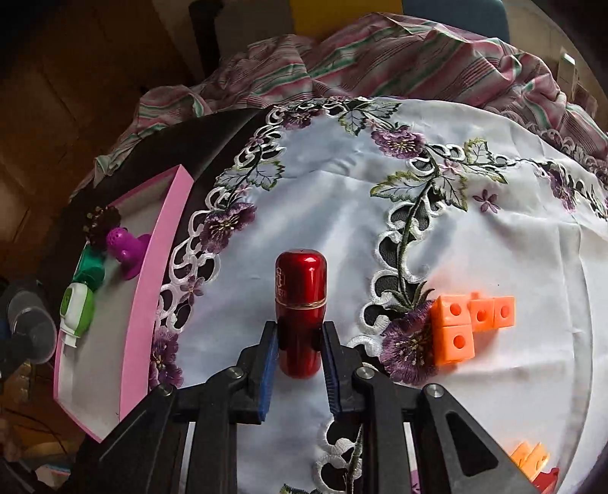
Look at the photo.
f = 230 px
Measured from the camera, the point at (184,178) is 23.4 centimeters away.
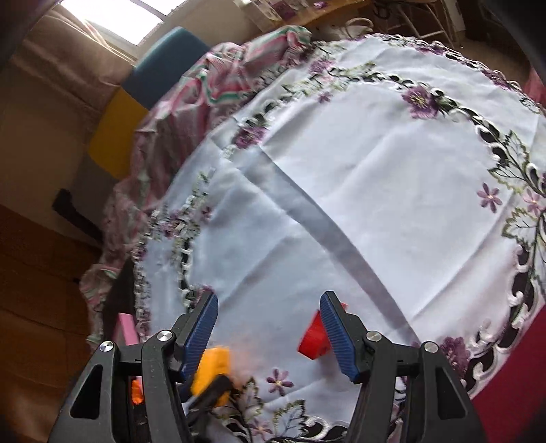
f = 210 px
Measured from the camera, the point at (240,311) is 22.5 centimeters away.
